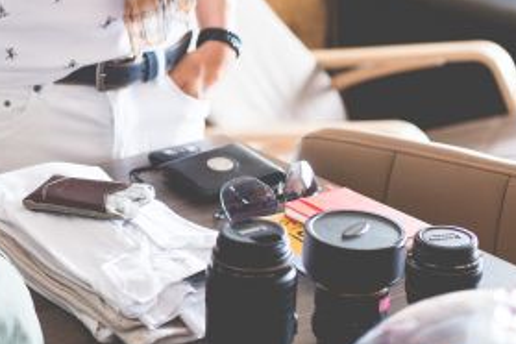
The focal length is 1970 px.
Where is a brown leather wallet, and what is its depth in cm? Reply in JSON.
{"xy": [74, 196], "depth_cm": 215.9}
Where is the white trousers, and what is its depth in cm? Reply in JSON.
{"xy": [54, 126], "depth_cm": 246.0}
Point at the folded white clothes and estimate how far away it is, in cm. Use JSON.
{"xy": [100, 259], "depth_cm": 205.6}
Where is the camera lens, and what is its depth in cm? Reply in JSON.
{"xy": [250, 306], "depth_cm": 185.8}
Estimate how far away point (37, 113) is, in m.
2.458
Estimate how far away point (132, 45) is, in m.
2.486
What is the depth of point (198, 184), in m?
2.248
